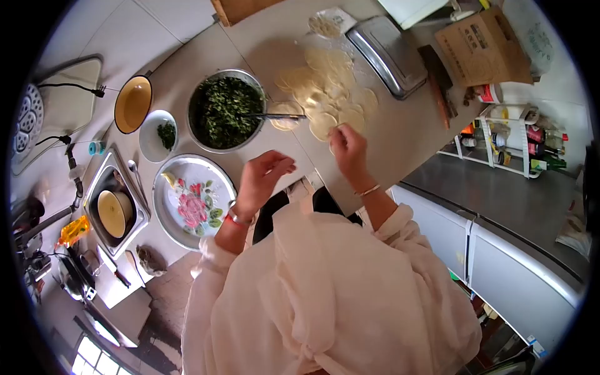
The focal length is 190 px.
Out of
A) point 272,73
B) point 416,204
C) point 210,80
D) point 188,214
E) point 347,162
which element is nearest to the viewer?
point 347,162

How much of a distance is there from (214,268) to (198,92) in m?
0.446

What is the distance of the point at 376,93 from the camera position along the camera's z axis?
0.513 m

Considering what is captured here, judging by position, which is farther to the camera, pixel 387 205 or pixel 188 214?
pixel 188 214

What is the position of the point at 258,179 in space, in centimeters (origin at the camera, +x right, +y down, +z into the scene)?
(-8.0, -1.6, 32.0)

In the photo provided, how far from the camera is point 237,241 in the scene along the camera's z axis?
0.344 meters

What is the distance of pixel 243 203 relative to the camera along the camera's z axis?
1.059 feet

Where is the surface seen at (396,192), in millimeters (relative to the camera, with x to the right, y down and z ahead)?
(587, 24, 1154)

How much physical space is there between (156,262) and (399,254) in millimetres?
801

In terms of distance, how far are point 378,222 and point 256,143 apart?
1.248ft

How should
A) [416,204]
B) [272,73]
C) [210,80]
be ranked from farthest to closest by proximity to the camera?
[416,204] > [272,73] > [210,80]

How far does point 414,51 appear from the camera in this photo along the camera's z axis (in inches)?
18.16

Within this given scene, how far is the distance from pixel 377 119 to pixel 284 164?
368mm

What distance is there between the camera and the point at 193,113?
1.402ft

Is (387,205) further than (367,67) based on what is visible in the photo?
No

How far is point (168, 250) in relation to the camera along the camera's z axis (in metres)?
0.553

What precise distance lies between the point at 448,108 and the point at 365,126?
378mm

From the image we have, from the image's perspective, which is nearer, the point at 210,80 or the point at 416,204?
the point at 210,80

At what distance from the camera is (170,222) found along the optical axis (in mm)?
537

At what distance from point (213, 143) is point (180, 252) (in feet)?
1.388

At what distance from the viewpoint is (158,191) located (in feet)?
1.610

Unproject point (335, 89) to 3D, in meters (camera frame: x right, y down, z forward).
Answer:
(0.085, -0.285, 0.498)

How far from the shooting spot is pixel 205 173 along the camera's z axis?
0.515 meters
